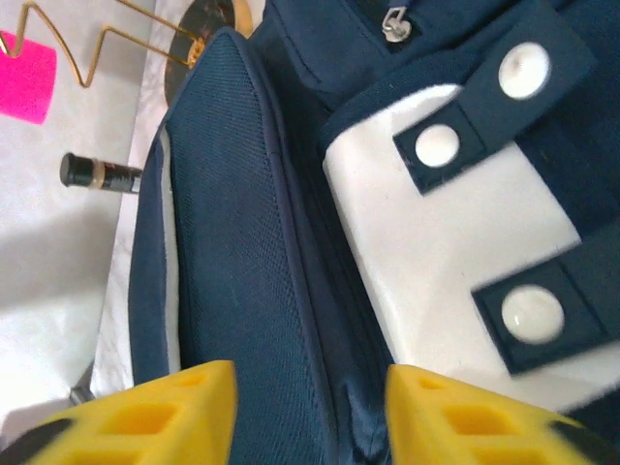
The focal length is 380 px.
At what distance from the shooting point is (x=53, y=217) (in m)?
0.597

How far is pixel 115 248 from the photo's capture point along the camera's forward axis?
0.596 meters

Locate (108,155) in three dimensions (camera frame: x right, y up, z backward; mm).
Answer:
(-341, 136, -640)

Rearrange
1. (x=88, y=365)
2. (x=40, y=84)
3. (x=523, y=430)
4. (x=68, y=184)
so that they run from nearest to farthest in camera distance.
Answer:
(x=523, y=430) < (x=40, y=84) < (x=68, y=184) < (x=88, y=365)

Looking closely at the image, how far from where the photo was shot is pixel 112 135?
0.640 meters

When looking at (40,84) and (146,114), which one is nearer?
(40,84)

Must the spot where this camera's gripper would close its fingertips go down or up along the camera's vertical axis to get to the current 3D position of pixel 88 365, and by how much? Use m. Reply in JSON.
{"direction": "down", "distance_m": 0.196}

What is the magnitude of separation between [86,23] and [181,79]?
275 millimetres

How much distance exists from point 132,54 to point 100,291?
0.411m

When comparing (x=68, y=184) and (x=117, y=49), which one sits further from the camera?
(x=117, y=49)

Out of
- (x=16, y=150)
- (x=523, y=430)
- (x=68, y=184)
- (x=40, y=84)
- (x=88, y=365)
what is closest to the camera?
(x=523, y=430)

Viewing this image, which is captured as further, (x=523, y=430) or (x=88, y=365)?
(x=88, y=365)

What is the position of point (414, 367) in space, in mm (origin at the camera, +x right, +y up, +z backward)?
(24, -30, -87)

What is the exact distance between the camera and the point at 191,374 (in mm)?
83

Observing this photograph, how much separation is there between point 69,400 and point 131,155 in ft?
1.460

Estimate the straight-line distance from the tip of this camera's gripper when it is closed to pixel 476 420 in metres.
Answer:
0.038

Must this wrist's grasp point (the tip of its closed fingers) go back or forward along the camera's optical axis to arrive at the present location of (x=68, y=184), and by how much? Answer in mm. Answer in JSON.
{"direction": "forward", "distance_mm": 367}

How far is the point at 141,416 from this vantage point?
0.072m

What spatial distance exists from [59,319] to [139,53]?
18.43 inches

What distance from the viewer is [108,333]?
1.916 ft

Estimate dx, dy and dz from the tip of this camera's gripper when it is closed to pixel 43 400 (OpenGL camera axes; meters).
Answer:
(-0.447, -0.240, -0.539)

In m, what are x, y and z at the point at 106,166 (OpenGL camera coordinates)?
(-0.260, 0.089, -0.483)

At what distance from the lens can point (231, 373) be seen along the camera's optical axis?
0.090m

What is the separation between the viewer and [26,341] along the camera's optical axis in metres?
0.599

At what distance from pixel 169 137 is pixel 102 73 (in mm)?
479

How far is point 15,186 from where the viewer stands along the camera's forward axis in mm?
556
